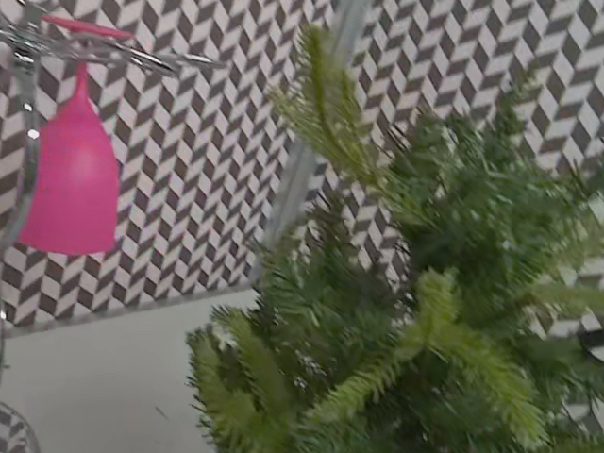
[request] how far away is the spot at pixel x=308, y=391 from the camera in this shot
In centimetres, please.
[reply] 31.2
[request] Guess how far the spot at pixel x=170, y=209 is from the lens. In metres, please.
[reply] 0.795
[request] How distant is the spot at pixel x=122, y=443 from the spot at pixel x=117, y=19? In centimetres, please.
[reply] 38.8
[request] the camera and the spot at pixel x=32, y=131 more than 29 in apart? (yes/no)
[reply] No
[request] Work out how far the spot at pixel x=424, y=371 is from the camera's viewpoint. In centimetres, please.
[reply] 31.4
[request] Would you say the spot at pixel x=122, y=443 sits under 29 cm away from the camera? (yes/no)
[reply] No
